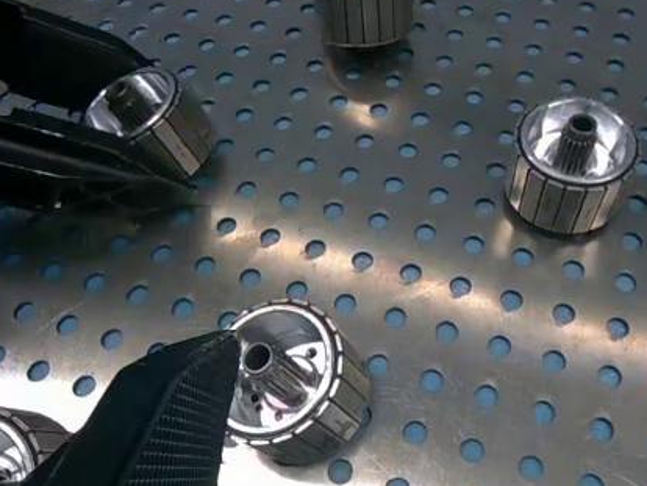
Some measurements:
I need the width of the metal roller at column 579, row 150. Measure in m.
Something like 0.032 meters.
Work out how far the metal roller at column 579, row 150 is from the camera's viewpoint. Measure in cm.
Estimated at 17.9 centimeters.
